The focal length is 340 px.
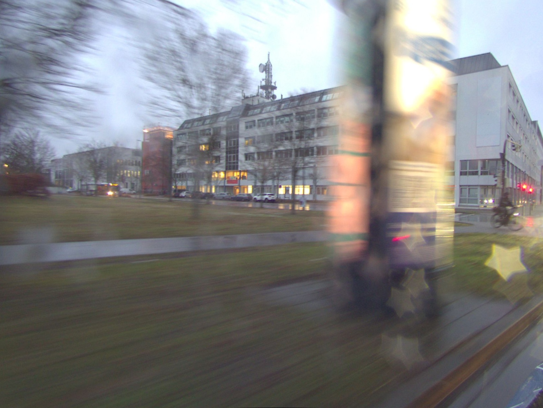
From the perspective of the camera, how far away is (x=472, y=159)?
51.8 m

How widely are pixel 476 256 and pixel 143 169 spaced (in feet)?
164

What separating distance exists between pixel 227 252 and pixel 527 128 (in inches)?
3014

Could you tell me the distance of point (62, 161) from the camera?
6529 centimetres

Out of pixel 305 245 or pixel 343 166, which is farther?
pixel 305 245

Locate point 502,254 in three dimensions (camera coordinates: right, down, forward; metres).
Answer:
(5.31, 1.11, 7.67)

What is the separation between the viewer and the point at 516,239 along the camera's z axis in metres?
10.6

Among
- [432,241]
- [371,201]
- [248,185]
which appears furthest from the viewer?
[248,185]

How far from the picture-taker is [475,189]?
4734 centimetres

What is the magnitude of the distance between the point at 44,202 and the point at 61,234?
2276cm

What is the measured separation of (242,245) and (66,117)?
1032cm

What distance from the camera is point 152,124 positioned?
1543cm

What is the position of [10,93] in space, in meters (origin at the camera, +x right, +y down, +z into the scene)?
(-3.39, -1.38, 4.42)

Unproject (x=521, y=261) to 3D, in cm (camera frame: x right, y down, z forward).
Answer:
(519, 115, 692)

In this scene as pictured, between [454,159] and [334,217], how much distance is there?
51931 mm

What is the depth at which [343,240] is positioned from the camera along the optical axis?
4358 millimetres

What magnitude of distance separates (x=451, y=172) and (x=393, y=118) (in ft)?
186

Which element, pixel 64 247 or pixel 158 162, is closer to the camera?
pixel 64 247

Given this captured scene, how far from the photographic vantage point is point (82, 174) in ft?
215

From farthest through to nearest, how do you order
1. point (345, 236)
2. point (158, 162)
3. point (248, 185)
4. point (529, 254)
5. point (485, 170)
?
1. point (248, 185)
2. point (485, 170)
3. point (158, 162)
4. point (529, 254)
5. point (345, 236)

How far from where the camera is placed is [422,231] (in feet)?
42.0

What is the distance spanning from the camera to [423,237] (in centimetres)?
1035

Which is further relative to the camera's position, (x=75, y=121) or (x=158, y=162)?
(x=158, y=162)
